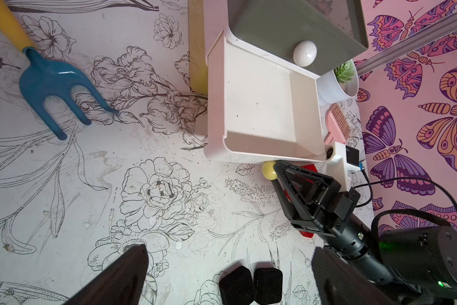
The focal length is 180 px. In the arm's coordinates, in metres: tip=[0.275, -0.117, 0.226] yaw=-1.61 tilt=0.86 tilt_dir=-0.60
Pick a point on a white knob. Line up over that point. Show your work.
White knob: pixel (305, 53)
Going straight down, the gripper lands at: (156, 220)
Gap right in the image ~ 0.126 m
Gap up in the image ~ 0.197 m
Image right, in the arm's axes = (cos(yaw), sin(yaw)) = (cos(-1.61), sin(-1.61)) = (-0.039, -0.999)
Image up, in the arm's axes = (-sin(yaw), cos(yaw)) = (0.999, -0.039)
Move = gap right * image right + gap up * image up = 0.126 * (-0.039, -0.999) + 0.197 * (0.999, -0.039) = (0.192, -0.134) m
Target = tip + move = (0.275, -0.117) + (0.192, -0.134) = (0.467, -0.251) m
Distance to move = sqrt(0.192**2 + (-0.134)**2) = 0.234 m
Lined up already (within 0.02 m)? 0.234 >= 0.02, so no
